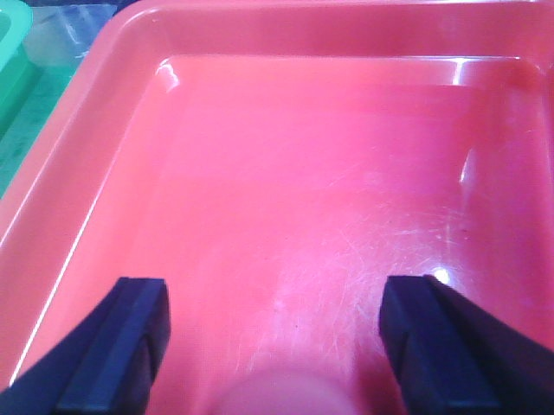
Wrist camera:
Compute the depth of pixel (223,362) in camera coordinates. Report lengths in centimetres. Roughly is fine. 17 centimetres.
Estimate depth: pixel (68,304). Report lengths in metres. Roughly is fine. 0.19 metres.
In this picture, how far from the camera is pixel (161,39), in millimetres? 255 millimetres.
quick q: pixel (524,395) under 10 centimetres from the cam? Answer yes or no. Yes.
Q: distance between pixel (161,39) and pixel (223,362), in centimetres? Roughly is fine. 19 centimetres.
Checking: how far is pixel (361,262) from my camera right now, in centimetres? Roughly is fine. 18 centimetres.
